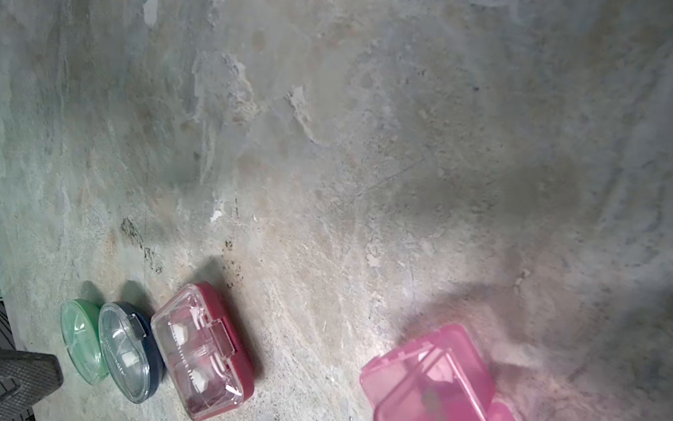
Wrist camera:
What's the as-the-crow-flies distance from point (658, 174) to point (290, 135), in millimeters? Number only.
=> 124
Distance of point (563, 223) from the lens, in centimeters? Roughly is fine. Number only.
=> 11
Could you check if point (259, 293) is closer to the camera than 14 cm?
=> no
